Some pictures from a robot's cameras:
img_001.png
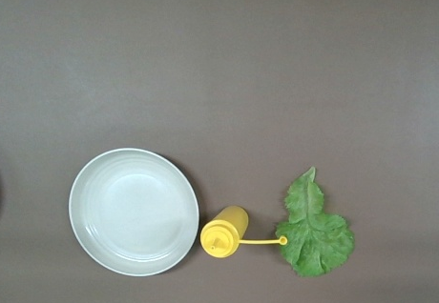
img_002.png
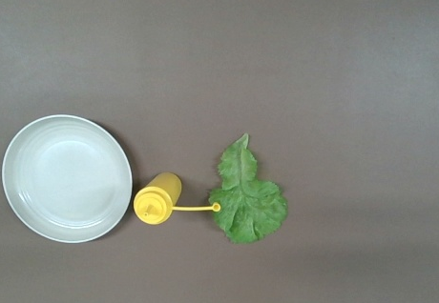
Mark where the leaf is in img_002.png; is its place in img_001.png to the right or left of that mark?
right
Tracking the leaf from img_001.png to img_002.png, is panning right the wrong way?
yes
